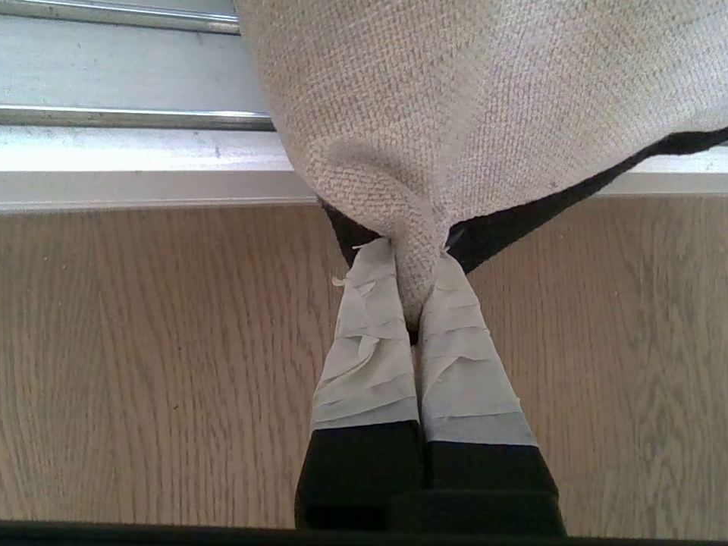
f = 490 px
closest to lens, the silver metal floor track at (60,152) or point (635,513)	The silver metal floor track at (60,152).
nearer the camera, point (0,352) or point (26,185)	Point (26,185).
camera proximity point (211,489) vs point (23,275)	Point (23,275).
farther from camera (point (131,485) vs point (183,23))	Point (131,485).
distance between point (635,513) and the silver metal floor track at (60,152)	0.48 metres.
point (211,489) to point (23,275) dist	0.16 metres.
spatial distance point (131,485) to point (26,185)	0.17 metres.
